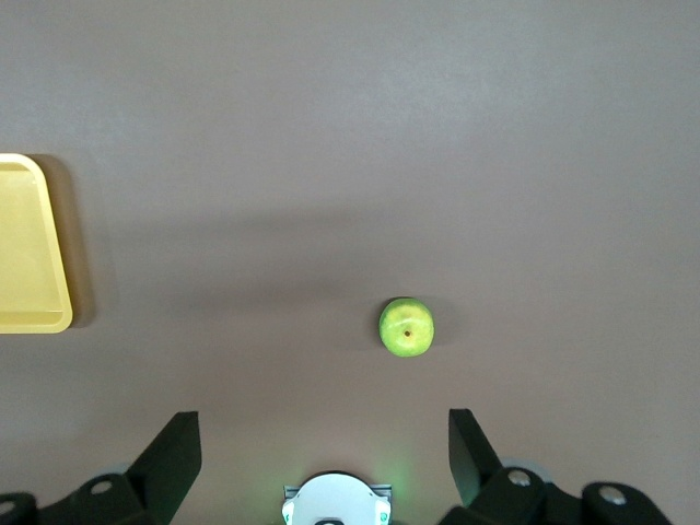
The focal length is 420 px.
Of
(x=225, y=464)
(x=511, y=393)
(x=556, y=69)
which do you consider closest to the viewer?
(x=556, y=69)

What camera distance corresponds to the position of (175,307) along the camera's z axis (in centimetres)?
64.8

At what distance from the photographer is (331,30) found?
0.532 meters

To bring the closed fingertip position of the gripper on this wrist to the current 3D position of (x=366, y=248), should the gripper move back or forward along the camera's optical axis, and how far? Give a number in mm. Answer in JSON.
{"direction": "forward", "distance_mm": 447}

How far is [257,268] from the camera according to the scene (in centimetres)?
62.5

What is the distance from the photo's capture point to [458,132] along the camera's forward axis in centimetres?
56.1

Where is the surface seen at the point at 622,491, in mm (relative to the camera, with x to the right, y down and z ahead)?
(61, 51, 95)

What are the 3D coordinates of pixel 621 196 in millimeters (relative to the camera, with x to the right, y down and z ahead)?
(369, -93, 575)

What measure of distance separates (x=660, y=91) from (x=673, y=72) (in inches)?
0.96

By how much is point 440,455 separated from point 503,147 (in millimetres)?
500

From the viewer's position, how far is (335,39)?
53.5 cm

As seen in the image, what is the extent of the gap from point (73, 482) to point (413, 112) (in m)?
0.847

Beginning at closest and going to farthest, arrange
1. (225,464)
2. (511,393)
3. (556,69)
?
1. (556,69)
2. (511,393)
3. (225,464)

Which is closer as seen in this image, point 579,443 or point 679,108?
point 679,108

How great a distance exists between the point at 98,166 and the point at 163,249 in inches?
5.66

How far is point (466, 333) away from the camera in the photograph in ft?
2.103

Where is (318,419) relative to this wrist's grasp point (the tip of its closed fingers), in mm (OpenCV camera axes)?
(-45, 195, 529)

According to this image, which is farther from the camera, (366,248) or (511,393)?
(511,393)

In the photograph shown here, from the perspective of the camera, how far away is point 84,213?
24.07 inches

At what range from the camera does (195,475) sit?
147mm

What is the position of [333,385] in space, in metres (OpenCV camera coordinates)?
(-0.031, 0.193, 0.675)

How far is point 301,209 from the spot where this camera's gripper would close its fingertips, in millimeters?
459

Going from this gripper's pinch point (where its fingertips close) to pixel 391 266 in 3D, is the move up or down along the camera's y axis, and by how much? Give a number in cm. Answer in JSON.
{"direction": "up", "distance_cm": 5.7}

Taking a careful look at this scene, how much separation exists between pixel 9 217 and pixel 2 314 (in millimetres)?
160

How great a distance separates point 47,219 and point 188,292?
0.213 m

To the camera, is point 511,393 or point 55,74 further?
point 511,393

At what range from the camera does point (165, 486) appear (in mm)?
122
